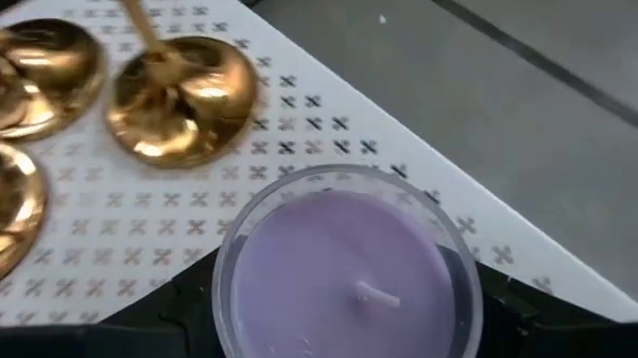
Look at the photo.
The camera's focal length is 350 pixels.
the purple candle jar distance (gripper tips): 3.7 cm
